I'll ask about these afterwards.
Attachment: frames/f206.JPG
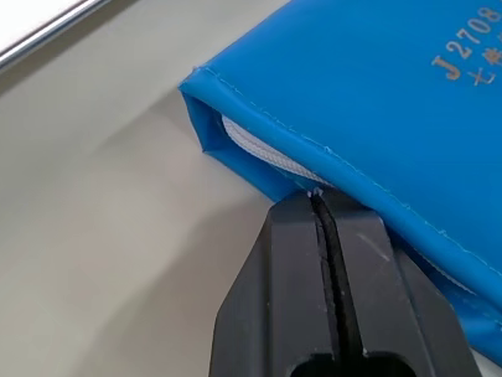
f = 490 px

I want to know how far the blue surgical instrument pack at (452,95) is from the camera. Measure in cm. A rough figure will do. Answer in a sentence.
From the look of it, the blue surgical instrument pack at (452,95) is 10 cm from the camera.

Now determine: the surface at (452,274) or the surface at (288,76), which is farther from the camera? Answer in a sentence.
Of the surface at (452,274) and the surface at (288,76), the one sitting further away is the surface at (288,76).

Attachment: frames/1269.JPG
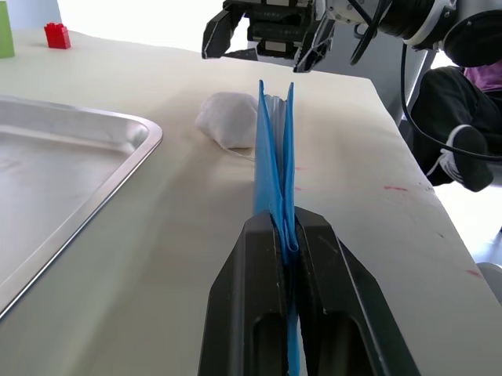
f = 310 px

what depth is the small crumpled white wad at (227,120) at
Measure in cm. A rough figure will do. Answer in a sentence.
Along the camera's viewing axis, the small crumpled white wad at (227,120) is 29 cm out.

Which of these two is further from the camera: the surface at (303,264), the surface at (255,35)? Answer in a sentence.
Of the surface at (303,264) and the surface at (255,35), the more distant from the viewpoint is the surface at (255,35).

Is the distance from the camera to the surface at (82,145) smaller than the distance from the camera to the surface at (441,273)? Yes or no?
No

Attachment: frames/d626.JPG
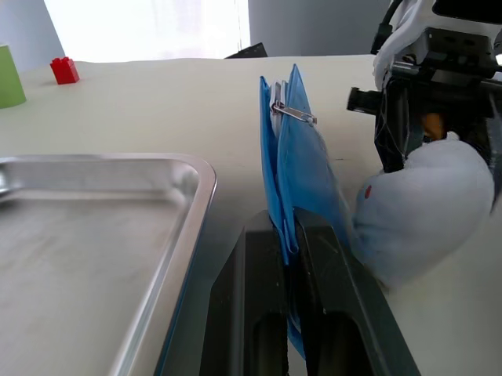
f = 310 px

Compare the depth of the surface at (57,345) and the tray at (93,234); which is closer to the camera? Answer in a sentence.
Of the surface at (57,345) and the tray at (93,234), the shallower in depth is the surface at (57,345).

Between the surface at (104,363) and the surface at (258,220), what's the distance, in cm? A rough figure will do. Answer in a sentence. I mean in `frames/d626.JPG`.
In the real scene, the surface at (104,363) and the surface at (258,220) are separated by 11 cm, point to point.

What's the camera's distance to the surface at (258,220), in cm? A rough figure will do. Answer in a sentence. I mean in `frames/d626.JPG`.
The distance between the lens and the surface at (258,220) is 8 cm.

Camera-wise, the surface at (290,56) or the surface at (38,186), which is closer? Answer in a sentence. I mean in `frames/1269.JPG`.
Of the surface at (290,56) and the surface at (38,186), nearest the camera position is the surface at (38,186).

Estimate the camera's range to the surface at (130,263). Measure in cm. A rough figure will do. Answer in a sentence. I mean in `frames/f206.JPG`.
From the look of it, the surface at (130,263) is 10 cm from the camera.

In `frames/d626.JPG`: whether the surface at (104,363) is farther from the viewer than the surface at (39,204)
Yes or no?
No

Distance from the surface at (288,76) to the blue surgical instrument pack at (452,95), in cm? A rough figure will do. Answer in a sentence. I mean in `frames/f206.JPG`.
The actual distance between the blue surgical instrument pack at (452,95) and the surface at (288,76) is close to 3 cm.

